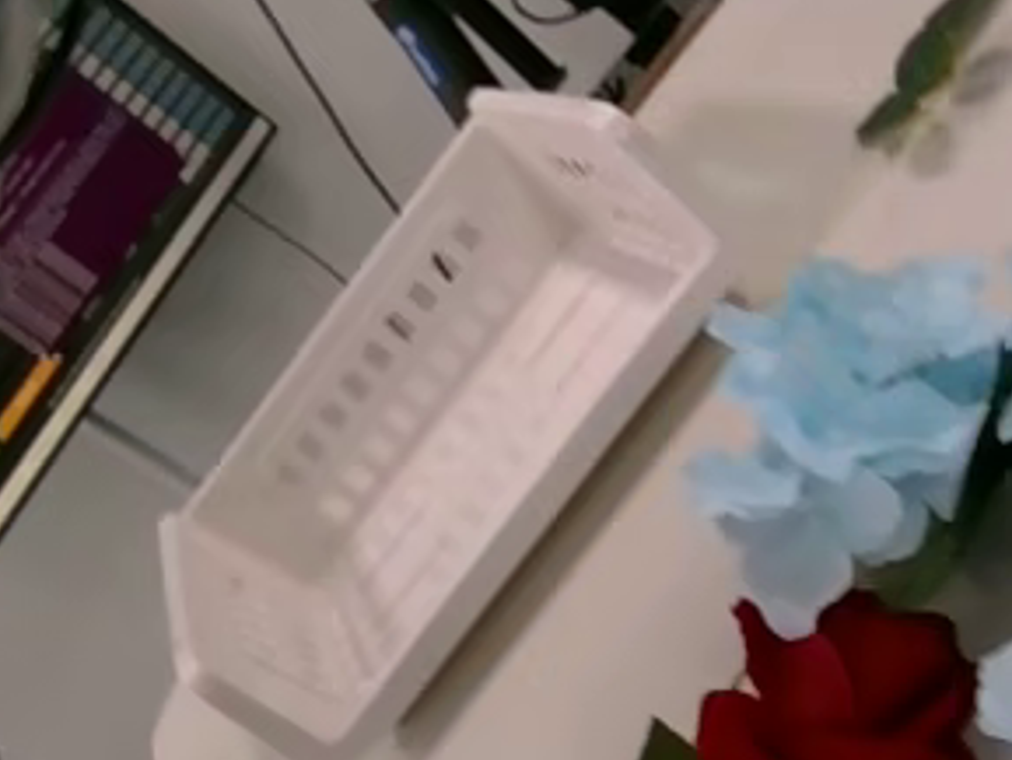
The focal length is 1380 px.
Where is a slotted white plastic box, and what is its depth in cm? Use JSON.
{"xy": [537, 281], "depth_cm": 92.7}
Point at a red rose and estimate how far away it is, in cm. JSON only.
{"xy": [870, 719], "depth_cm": 41.2}
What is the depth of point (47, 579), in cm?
245.1
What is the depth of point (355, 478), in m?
0.937
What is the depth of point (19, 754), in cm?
253.9
